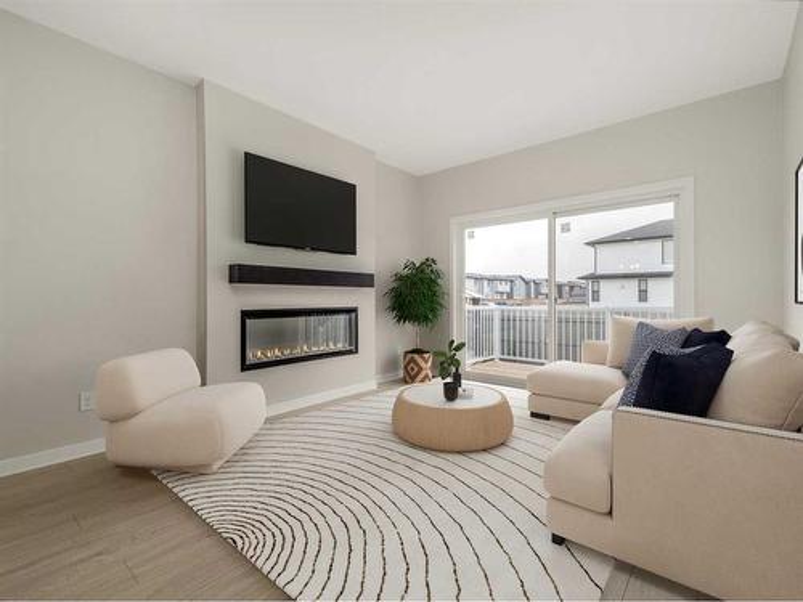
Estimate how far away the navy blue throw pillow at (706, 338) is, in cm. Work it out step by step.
Edge pixels: (684, 338), (730, 335)
True size ≈ 26.4 cm
Size in pixels = √((730 - 684)² + (338 - 335)²) = 46 px
Focal length ≈ 390 px
Distance from the camera = focal length × true size / size in pixels = 390 × 26.4 / 46 = 223.8 cm
